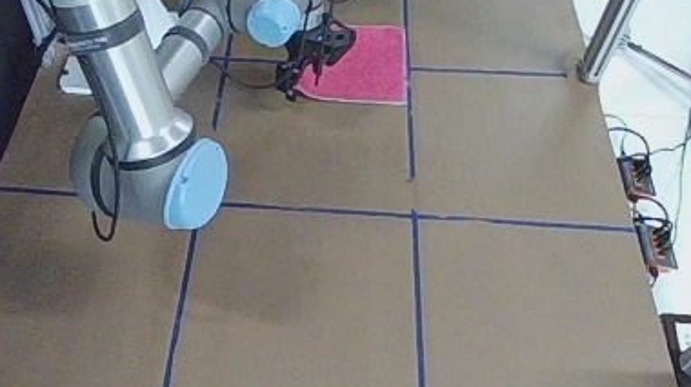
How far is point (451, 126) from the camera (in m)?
1.368
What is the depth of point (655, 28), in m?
1.705
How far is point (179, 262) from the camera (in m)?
1.177
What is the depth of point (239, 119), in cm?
137.3
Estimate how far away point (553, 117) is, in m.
1.376
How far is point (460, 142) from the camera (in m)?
1.341
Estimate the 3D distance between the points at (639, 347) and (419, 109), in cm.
61.4
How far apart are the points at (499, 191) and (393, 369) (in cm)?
42.9
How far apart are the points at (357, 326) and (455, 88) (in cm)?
61.5
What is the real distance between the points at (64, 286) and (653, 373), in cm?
97.9
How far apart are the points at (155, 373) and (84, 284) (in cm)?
21.7
